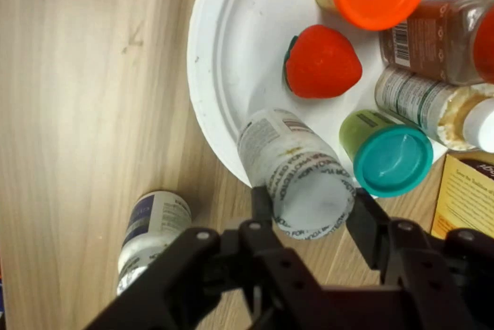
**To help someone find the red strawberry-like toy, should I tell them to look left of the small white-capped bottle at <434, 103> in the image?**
yes

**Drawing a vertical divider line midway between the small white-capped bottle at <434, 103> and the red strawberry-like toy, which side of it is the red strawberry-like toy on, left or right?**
left

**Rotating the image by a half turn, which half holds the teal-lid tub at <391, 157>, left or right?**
left

